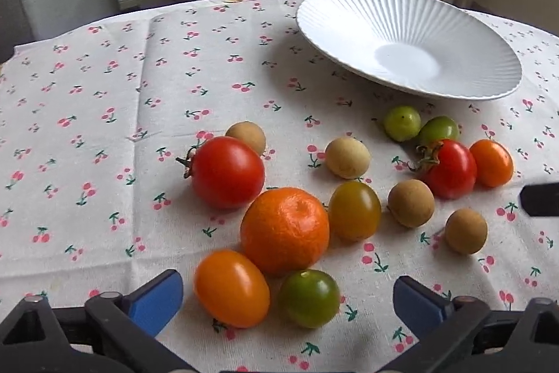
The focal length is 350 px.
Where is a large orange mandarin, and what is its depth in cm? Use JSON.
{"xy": [286, 225], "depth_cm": 15.5}
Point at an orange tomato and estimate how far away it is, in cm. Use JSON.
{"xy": [228, 285], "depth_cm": 14.4}
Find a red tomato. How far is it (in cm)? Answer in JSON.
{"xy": [452, 173], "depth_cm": 19.7}
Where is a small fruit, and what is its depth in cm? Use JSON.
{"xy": [410, 199], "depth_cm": 18.3}
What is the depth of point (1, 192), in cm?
19.8
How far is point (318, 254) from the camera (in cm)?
16.2
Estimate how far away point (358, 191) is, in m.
0.180
